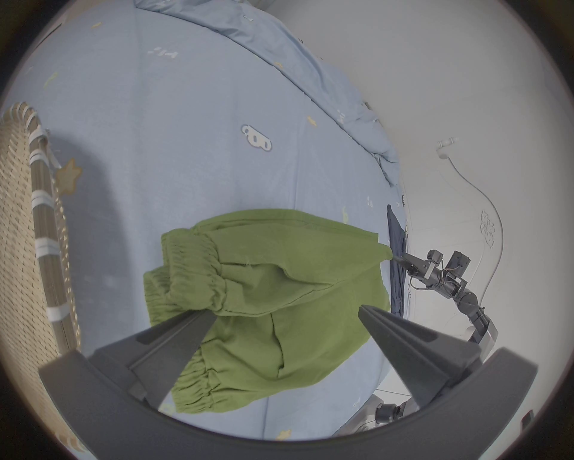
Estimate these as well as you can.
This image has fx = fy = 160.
How far do you reckon the surface at (188, 150) is from the surface at (321, 123)? No need to be exact.
Answer: 0.34 m
Is it the case that the surface at (334, 157) is closer to the camera than the surface at (219, 93)? (yes/no)
Answer: no
How far does the camera sit from the surface at (231, 91)? No need to be exact.
Answer: 0.18 m
Is the surface at (188, 150) located more distant from the camera compared to the surface at (321, 123)? (yes/no)
Answer: no
Kindly provide the distance between the surface at (231, 91) and the surface at (423, 217). No need to be exact.
Answer: 1.20 m
